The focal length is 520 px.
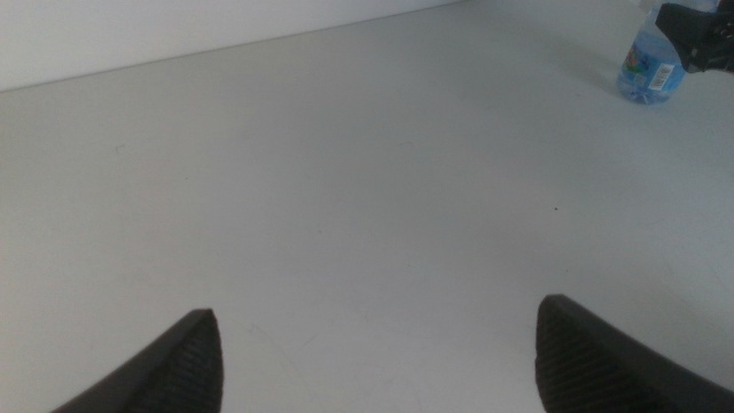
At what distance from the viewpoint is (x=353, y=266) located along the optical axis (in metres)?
0.426

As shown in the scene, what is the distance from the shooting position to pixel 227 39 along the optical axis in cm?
59.4

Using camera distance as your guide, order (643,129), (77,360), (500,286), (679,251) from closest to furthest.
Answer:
(77,360) → (500,286) → (679,251) → (643,129)

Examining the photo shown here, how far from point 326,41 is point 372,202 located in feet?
0.848

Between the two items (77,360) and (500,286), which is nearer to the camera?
(77,360)

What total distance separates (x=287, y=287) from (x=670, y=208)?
369 millimetres

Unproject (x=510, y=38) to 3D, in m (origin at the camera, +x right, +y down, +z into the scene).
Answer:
(0.184, -0.215, 0.668)

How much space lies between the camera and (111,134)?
500 millimetres

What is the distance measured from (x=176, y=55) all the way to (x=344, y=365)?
1.325 feet

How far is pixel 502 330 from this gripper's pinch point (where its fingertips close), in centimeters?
30.4

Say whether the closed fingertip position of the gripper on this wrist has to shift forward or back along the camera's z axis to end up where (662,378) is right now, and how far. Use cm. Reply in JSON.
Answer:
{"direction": "back", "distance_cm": 3.9}

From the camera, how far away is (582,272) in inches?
17.45

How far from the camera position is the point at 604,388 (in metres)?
0.090

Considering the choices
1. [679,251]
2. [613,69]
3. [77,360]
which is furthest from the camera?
[613,69]

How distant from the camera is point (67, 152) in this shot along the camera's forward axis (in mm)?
480

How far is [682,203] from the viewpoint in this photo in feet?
1.651

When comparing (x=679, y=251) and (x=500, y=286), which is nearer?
(x=500, y=286)

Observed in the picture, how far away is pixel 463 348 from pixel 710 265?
247 millimetres

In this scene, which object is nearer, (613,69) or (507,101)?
(507,101)

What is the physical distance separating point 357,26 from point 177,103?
0.822 ft

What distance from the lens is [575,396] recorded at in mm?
102

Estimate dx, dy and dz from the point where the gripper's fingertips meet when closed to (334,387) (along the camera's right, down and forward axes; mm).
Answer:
(-26, 94, 240)

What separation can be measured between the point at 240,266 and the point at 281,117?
185 mm

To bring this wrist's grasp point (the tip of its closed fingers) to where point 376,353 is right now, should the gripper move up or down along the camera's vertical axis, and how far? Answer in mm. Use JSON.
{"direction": "down", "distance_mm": 76}

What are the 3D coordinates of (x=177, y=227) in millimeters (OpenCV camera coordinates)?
(-159, 18, 436)

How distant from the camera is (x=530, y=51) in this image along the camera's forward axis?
65.3 cm

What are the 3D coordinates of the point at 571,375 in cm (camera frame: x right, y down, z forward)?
(4.0, 3.3, 10.3)
